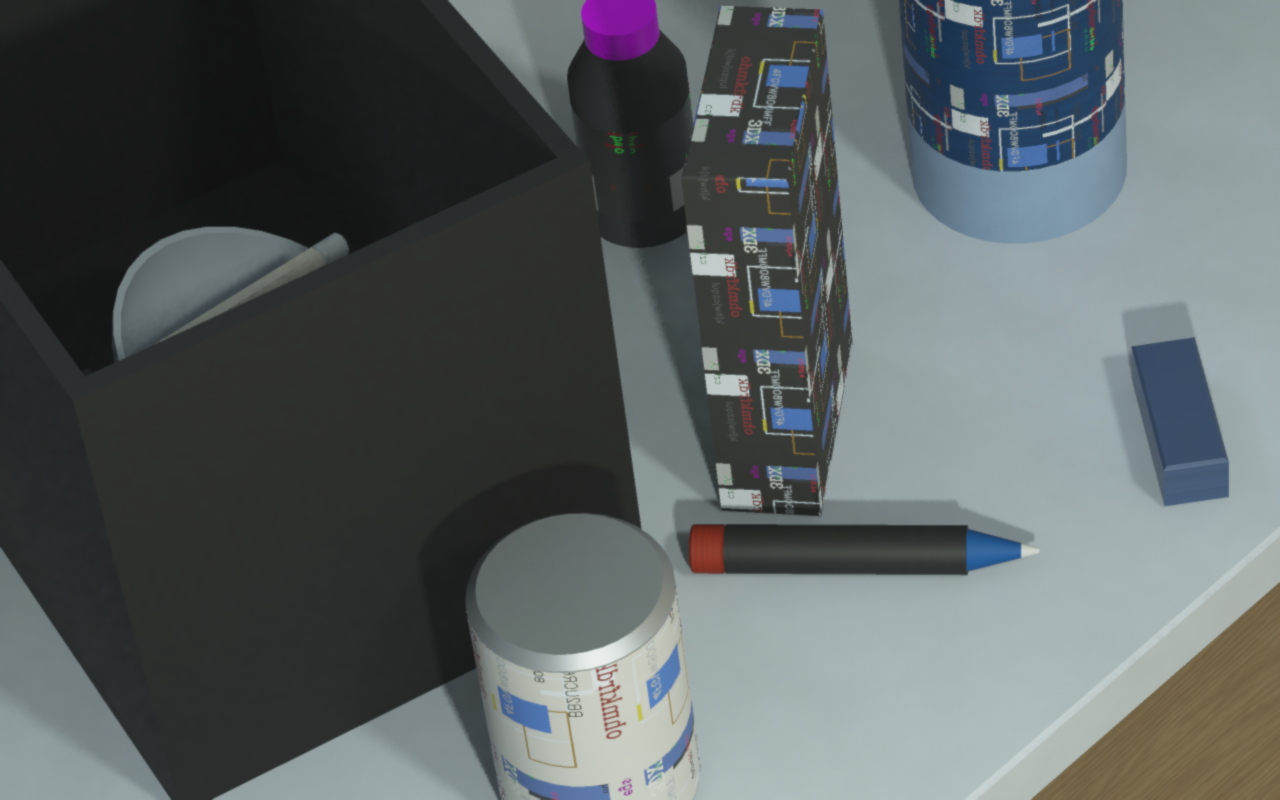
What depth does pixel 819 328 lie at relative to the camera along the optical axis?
1.775 m

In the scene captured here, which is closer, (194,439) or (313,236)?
(194,439)

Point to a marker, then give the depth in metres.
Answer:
(847, 549), 1.771 metres

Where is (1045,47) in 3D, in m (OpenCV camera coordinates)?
(0.157, -0.137, 1.825)

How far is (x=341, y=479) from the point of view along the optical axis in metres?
1.667

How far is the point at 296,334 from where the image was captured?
63.44 inches

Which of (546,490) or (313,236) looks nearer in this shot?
(546,490)

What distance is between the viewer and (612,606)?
163.7 centimetres

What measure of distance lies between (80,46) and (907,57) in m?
0.329

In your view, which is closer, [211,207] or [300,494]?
[300,494]

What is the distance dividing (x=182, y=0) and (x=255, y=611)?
1.034 ft

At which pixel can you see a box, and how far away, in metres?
[769, 258], 1.708 metres

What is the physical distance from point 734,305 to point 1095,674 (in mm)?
191

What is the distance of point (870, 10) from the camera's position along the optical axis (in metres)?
2.006

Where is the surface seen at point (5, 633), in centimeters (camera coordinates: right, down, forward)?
(-24.3, 8.9, 180.4)

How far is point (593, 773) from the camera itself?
166.3 cm

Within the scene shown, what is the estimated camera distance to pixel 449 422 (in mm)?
1678

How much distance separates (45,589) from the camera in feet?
5.858
